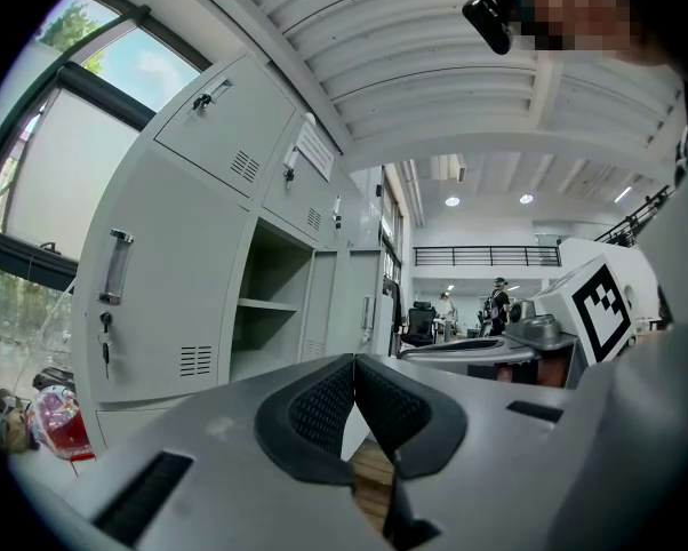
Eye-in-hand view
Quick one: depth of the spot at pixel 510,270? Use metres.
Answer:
Around 4.53 m.
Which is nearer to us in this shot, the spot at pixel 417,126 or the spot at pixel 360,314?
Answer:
I'd say the spot at pixel 360,314.
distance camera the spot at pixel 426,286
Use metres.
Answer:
Around 5.76 m.
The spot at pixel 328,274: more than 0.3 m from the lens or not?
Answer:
Yes.
